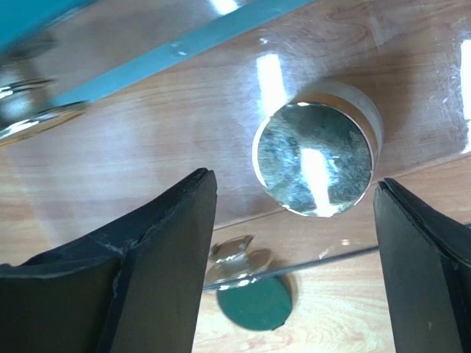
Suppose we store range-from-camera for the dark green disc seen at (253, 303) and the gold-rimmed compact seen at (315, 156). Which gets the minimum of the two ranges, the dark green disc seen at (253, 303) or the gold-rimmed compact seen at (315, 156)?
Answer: the gold-rimmed compact
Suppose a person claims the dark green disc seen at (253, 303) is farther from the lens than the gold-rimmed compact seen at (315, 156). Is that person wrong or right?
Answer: right
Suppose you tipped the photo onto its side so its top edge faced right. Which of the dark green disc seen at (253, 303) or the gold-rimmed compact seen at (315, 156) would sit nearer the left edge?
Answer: the dark green disc
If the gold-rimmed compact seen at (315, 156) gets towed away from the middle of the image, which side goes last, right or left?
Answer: left
